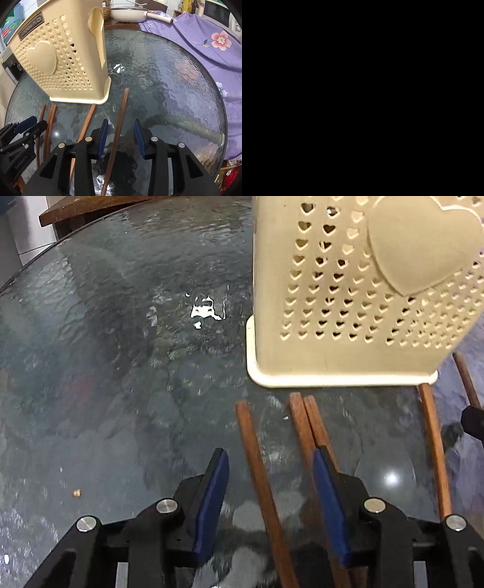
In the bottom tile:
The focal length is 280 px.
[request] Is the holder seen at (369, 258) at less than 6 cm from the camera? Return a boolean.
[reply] False
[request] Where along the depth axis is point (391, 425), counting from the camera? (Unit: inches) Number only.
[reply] 5.8
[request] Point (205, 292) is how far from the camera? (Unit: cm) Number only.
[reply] 22.0
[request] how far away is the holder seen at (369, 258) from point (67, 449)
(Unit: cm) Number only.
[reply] 18.3
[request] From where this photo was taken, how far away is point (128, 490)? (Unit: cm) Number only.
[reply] 12.8
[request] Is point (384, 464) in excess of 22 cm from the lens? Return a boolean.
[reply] False
